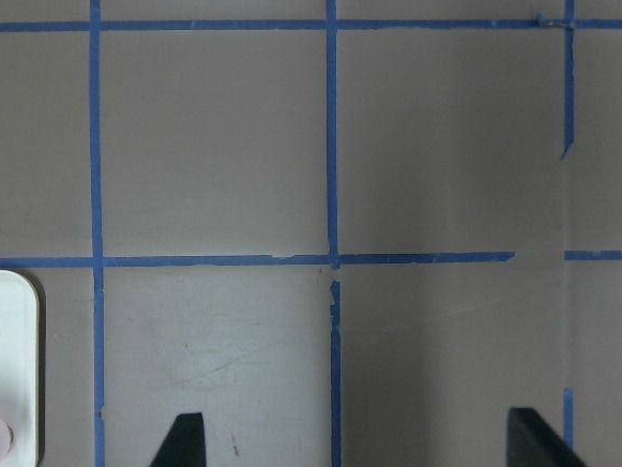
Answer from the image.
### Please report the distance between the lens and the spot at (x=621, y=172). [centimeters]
51.2

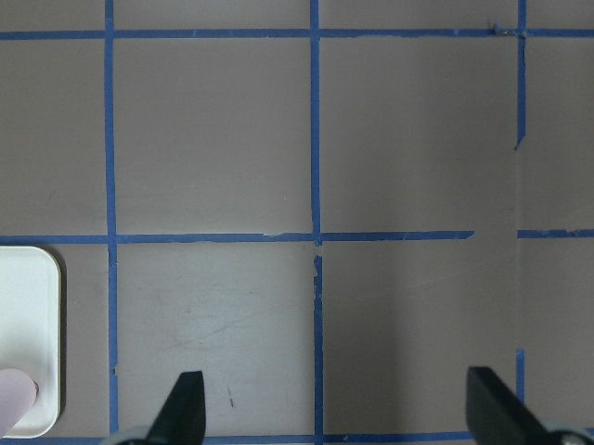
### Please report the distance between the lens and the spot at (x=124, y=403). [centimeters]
50.6

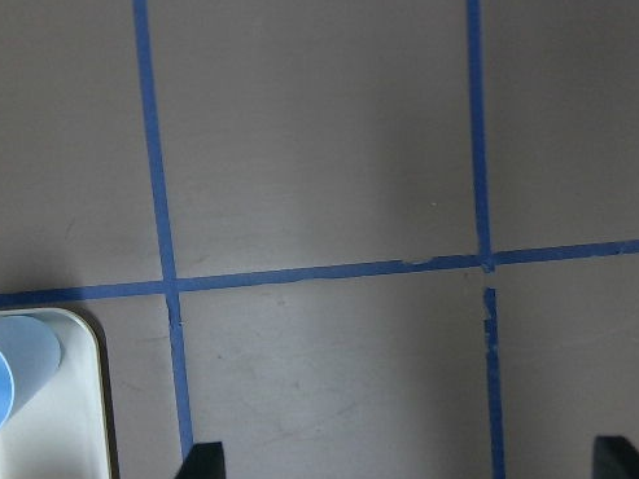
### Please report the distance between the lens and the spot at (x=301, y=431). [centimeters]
47.1

